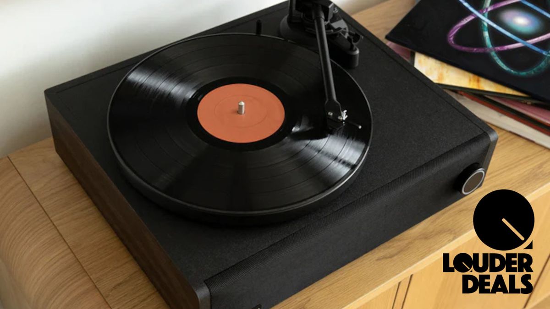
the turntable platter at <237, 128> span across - 0.30 m
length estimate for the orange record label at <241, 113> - 0.10 m
